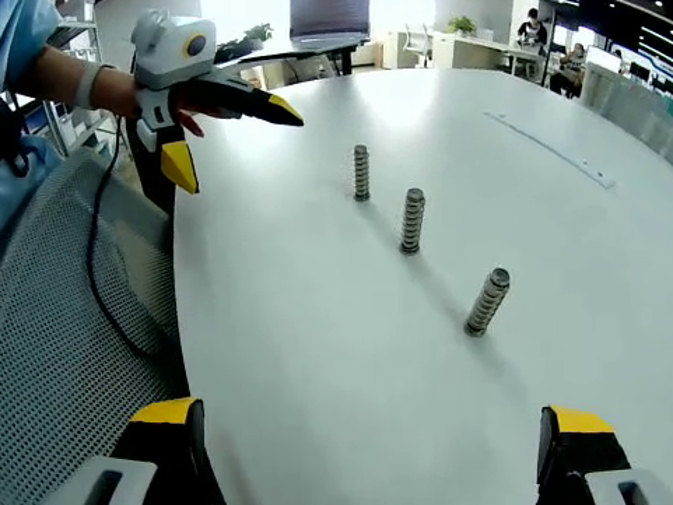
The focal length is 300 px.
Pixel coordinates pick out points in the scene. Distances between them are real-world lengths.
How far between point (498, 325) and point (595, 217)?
23.6cm

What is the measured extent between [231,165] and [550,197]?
42.8 centimetres

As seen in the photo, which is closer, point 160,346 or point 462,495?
point 462,495

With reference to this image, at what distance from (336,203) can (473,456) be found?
0.255 metres

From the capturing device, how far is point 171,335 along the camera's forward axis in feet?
0.777

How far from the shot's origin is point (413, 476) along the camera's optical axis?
126 millimetres

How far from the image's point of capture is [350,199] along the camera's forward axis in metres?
0.308

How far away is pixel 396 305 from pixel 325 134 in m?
0.325

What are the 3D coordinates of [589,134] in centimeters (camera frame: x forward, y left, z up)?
(46.5, -58.1, 29.0)

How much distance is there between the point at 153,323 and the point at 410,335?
0.221 m

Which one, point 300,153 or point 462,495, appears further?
point 300,153

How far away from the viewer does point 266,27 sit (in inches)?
104.98

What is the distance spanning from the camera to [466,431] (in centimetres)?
14.0

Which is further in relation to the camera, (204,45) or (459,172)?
(459,172)

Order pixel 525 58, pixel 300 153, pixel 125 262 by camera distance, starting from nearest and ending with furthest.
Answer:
pixel 125 262 → pixel 300 153 → pixel 525 58

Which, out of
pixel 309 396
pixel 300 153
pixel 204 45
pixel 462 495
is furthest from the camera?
pixel 300 153

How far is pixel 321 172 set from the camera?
1.157 feet

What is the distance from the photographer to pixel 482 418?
0.143m

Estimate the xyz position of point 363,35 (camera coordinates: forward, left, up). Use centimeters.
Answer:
(75.4, -6.6, 68.8)

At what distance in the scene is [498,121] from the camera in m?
0.473

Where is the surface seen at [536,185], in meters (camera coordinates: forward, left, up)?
(0.311, -0.253, 0.090)

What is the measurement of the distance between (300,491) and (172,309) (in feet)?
0.681

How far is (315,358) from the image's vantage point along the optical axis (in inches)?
7.33
